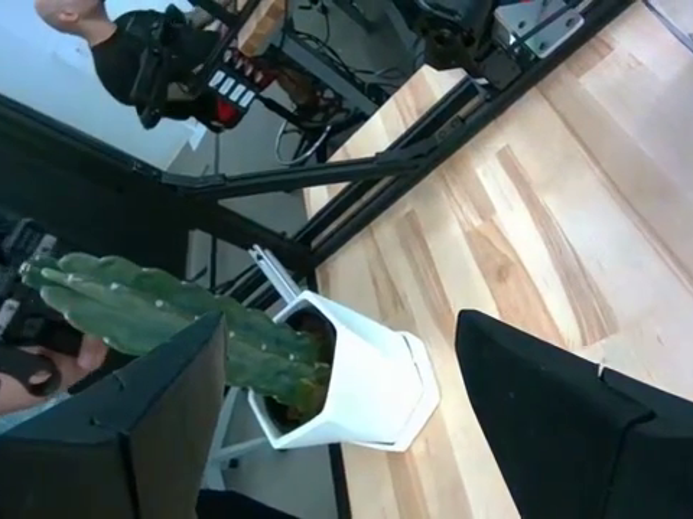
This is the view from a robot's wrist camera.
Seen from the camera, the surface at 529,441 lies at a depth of 8.1 centimeters.
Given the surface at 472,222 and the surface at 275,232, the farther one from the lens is the surface at 275,232.
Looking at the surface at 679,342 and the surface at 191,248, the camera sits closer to the surface at 679,342.
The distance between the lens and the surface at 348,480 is 51.5 centimeters.
